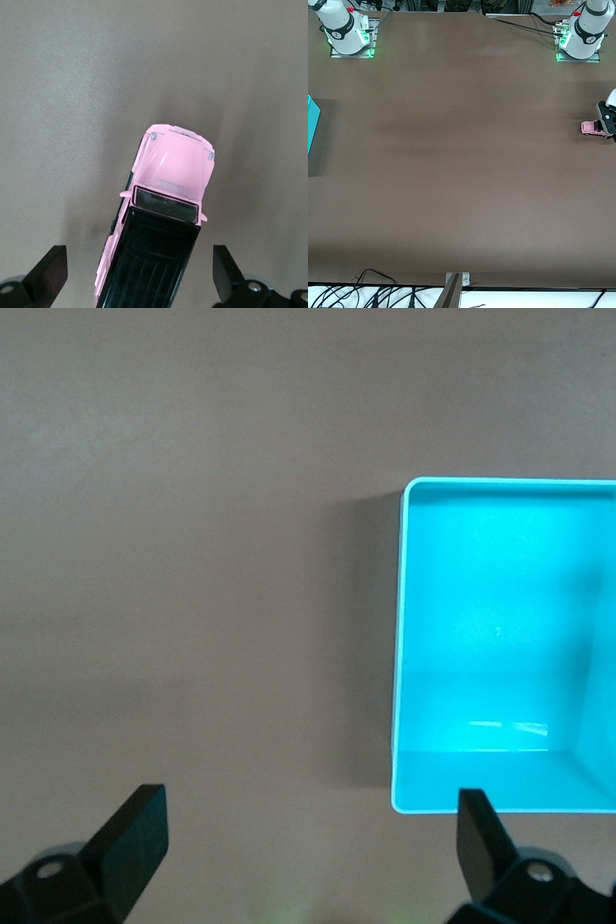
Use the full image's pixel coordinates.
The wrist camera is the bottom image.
- viewer distance to the spot at <351, 790>: 59.1 cm
- the spot at <88, 552> depth value: 53.6 cm
- depth diff the spot at <194, 759> - the spot at <446, 480>: 18.5 cm
- Euclidean distance the spot at <351, 790> to the spot at <277, 729>: 11.8 cm
- point-to-point distance the spot at <386, 770>–the spot at <446, 480>: 34.3 cm
